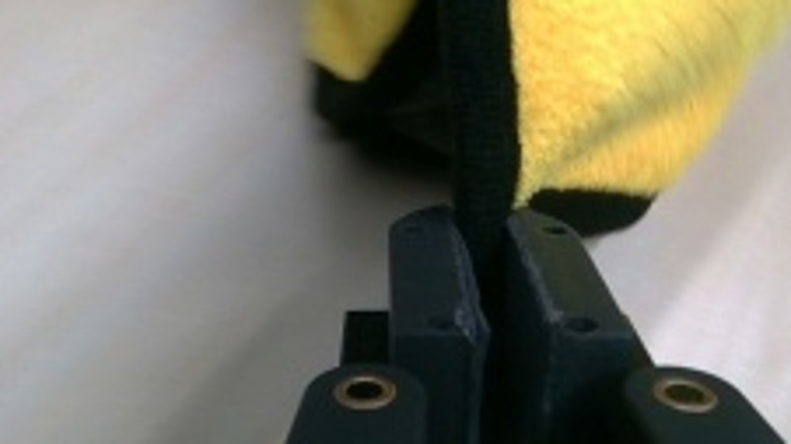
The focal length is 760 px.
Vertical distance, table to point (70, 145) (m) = 0.000
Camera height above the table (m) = 0.149
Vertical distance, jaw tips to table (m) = 0.049
